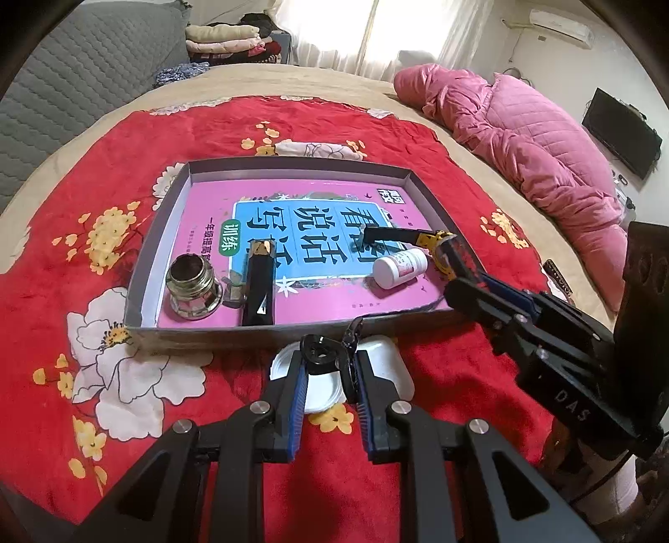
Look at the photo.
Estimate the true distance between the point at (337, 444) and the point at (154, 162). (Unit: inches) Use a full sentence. The vector from the point at (337, 444) to the point at (154, 162) has a length of 16.5 in.
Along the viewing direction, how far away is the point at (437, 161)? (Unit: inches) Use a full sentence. The depth at the point at (437, 161) is 17.7 in.
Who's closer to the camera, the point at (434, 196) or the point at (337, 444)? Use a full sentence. Looking at the point at (434, 196) and the point at (337, 444), what sits nearer the lens is the point at (337, 444).
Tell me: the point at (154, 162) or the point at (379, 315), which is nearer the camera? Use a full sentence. From the camera's viewpoint, the closer of the point at (154, 162) and the point at (379, 315) is the point at (379, 315).
